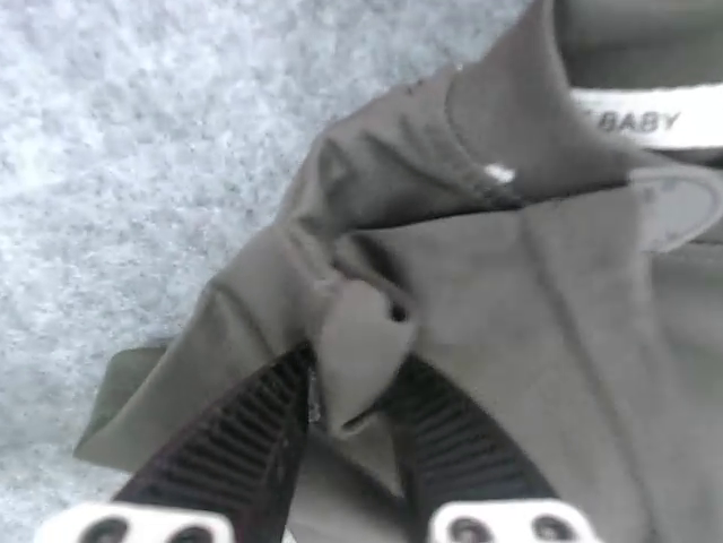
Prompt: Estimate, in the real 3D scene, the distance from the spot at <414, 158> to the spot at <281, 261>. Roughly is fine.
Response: Close to 37 mm.

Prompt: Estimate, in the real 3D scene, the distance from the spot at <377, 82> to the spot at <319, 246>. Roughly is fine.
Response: Close to 36 mm.

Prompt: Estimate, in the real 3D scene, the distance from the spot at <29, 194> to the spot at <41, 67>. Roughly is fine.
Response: Close to 27 mm.

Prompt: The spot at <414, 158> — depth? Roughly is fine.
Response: Roughly 103 mm from the viewpoint.

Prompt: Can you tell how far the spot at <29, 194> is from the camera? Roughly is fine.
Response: About 111 mm from the camera.

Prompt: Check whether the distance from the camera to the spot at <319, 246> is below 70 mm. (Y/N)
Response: N

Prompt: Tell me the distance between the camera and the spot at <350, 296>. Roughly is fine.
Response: 113 mm.

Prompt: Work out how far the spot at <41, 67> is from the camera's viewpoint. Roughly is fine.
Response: It's roughly 102 mm from the lens.

